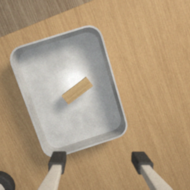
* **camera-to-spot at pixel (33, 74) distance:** 374 mm
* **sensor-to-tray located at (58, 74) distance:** 380 mm
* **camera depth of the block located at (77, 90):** 364 mm
